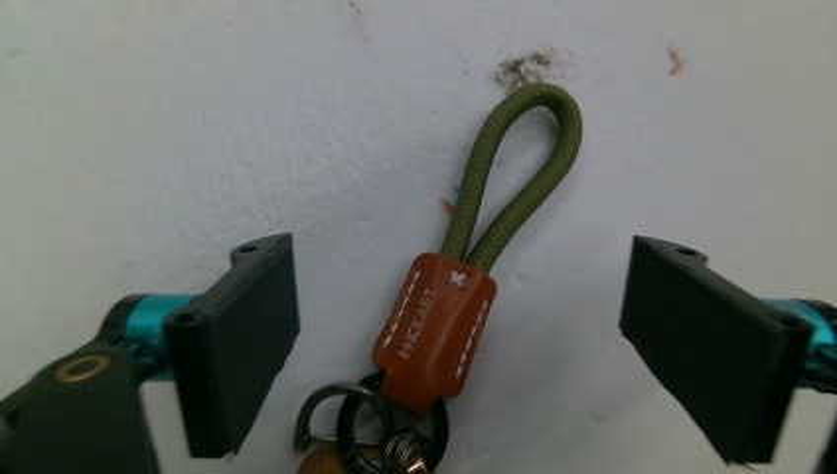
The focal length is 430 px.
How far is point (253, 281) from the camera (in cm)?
7.5
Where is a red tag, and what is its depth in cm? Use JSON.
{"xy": [425, 346], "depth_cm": 10.8}
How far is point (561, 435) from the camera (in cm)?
11.7
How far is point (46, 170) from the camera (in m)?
0.123
